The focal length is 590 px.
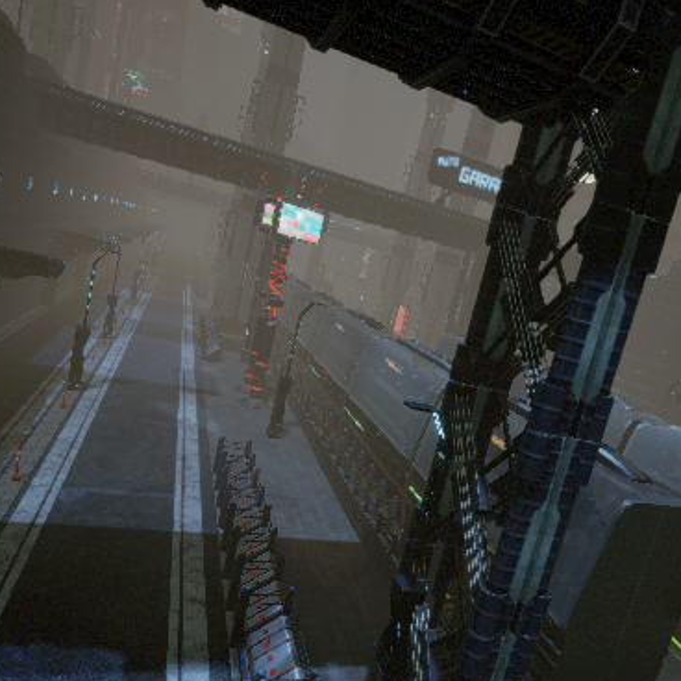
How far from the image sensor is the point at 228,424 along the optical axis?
24660mm

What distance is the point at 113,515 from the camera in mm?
15537

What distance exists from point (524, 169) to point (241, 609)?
9.30 m

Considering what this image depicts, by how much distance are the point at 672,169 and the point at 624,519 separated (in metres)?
6.07

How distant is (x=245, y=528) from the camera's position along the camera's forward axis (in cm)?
1503

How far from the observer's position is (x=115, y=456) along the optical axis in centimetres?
1926

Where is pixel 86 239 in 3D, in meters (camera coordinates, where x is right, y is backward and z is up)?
(-15.68, -40.45, 6.20)

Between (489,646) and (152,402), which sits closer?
(489,646)

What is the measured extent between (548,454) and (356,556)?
9.62 meters

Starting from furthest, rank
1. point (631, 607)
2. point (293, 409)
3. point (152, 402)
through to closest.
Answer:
point (293, 409) → point (152, 402) → point (631, 607)

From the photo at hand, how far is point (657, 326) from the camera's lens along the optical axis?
39.8 metres

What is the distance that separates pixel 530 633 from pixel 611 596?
320 centimetres

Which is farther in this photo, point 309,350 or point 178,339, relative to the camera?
point 178,339

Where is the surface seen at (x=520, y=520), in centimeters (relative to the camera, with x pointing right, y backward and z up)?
(246, -761, -244)

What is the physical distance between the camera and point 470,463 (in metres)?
8.95

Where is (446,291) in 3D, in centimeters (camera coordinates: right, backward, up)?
(913, -4907, 402)

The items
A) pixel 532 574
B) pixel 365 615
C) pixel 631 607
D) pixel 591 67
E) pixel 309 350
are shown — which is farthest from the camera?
pixel 309 350

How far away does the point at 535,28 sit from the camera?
20.6ft

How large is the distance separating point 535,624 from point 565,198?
21.8ft

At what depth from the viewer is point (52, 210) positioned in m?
41.4

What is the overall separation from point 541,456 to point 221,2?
6.82 metres

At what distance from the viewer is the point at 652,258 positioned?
7232 millimetres

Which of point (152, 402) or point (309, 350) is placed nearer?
point (152, 402)
